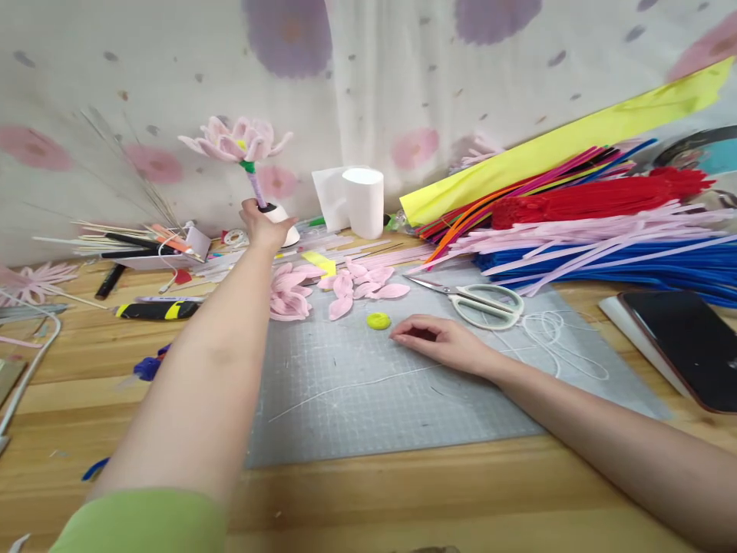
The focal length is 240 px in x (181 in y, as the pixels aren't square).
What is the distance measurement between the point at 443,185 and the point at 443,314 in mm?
285

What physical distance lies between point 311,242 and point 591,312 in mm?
448

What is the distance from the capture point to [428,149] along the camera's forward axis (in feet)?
1.321

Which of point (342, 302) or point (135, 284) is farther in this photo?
point (135, 284)

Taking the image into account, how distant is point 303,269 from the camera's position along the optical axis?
410 mm

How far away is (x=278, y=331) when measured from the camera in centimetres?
35.4

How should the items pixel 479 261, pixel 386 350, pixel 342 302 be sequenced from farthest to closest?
pixel 479 261
pixel 342 302
pixel 386 350

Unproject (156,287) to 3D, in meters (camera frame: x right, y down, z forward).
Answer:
(-0.419, 0.029, 0.432)

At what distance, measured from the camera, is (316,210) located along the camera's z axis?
490mm

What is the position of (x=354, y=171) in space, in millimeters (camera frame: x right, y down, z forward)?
(-24, -207, 364)

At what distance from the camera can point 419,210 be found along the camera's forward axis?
17.41 inches

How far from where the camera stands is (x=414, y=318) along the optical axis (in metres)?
0.309

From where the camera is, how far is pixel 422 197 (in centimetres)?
43.9

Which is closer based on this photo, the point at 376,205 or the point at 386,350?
the point at 386,350

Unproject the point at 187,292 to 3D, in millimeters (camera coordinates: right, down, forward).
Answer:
(-336, 41, 413)

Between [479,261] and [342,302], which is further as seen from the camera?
[479,261]

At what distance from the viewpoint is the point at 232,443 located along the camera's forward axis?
0.155 meters

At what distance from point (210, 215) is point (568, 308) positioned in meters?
0.626

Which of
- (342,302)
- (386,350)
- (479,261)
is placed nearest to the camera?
(386,350)

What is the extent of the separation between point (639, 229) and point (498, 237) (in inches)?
6.91

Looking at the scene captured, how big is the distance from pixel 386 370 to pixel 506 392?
128 millimetres

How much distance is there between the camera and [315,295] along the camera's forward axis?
0.392 meters

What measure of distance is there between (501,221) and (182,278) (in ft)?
1.854
